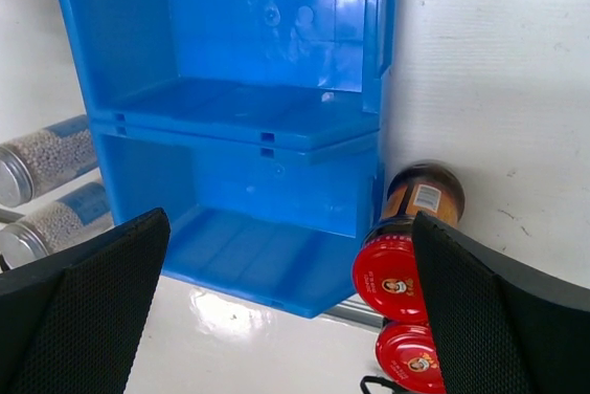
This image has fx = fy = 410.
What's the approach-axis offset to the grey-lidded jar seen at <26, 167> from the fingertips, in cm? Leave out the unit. 15.4
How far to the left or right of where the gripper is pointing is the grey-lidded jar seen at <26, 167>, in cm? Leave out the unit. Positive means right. -25.0
